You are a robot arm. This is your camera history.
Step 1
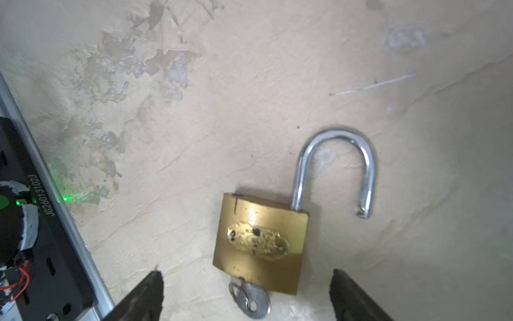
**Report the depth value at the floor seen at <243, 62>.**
13.4 cm

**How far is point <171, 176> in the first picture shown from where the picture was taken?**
14.4 cm

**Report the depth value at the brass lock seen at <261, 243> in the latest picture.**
10.8 cm

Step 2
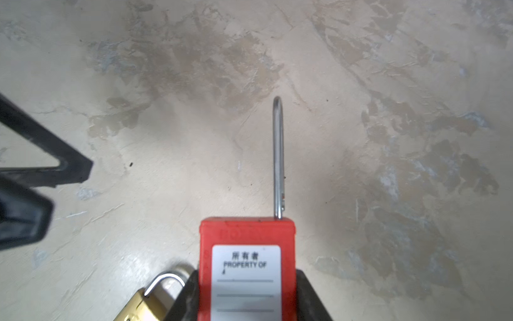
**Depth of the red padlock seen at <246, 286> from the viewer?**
7.8 cm

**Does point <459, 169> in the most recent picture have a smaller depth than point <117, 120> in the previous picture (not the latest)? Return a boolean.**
false

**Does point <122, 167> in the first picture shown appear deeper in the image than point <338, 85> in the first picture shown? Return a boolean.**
true

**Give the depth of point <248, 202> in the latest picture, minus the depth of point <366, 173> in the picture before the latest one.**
8.8 cm

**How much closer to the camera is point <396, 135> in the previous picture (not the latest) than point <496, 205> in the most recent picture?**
8.1 cm

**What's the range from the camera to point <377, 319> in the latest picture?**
17.3 cm

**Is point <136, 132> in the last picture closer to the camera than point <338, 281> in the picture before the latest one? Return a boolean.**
false

